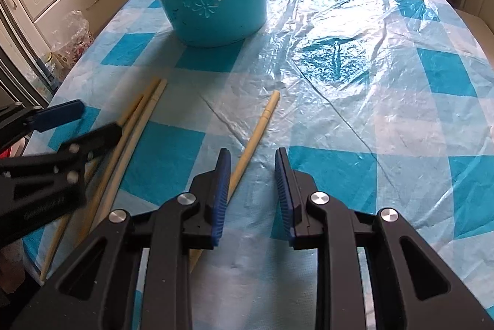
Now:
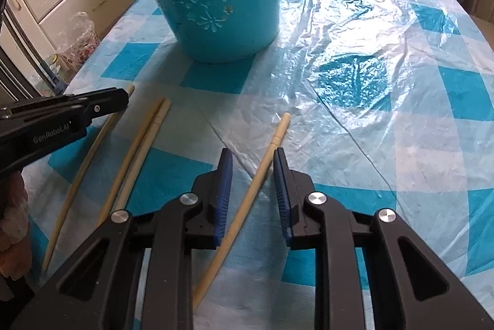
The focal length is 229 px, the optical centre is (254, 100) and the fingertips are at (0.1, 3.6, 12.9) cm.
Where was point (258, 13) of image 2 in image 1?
[246, 0]
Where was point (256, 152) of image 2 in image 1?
[245, 121]
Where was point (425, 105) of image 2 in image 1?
[402, 80]
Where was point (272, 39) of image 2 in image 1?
[260, 26]
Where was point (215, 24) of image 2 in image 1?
[208, 10]
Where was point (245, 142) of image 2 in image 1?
[235, 111]
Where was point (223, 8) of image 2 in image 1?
out of view
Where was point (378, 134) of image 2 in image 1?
[358, 104]
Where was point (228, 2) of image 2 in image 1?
out of view
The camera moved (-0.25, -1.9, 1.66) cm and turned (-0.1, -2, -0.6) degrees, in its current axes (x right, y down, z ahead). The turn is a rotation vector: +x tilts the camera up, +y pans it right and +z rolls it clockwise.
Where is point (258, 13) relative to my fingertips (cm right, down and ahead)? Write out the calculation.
Same point in image 1: (246, 0)
Lens distortion: too large to triangulate
Depth ≈ 17.1 cm
Right of the camera ≈ 0.3 cm
Down from the camera ≈ -6.8 cm
From the fingertips = (right, down, depth) - fingertips = (0.3, -6.8, 17.1) - (0.1, 3.6, 12.9) = (0.2, -10.4, 4.2) cm
Would the fingertips close on that exact spot? no
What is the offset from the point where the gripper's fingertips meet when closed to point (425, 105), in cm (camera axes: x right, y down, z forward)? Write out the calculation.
Same point in image 1: (402, 80)
Lens distortion: too large to triangulate
Depth ≈ 14.0 cm
Right of the camera ≈ 13.1 cm
Down from the camera ≈ 0.4 cm
From the fingertips = (right, down, depth) - fingertips = (13.1, 0.4, 14.0) - (0.1, 3.6, 12.9) = (13.0, -3.2, 1.1) cm
Would the fingertips close on that exact spot? no
